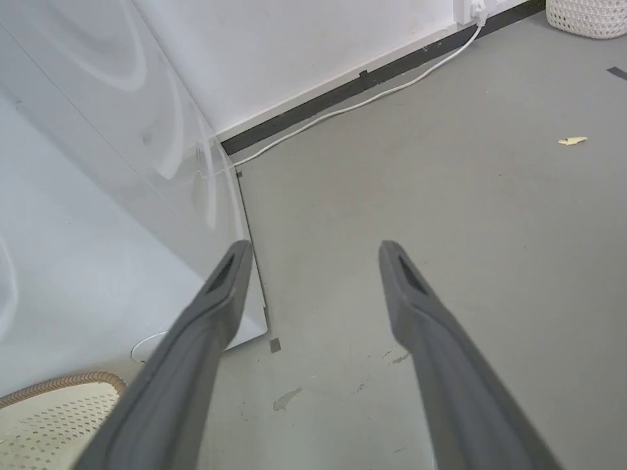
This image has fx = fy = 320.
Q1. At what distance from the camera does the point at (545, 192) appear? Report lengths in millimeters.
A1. around 520 millimeters

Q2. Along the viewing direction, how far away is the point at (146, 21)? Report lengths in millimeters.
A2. around 597 millimeters

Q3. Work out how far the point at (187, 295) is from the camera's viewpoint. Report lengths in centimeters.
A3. around 35.7 centimeters

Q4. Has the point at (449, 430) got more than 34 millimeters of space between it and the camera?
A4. yes

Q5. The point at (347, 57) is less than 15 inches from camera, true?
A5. no

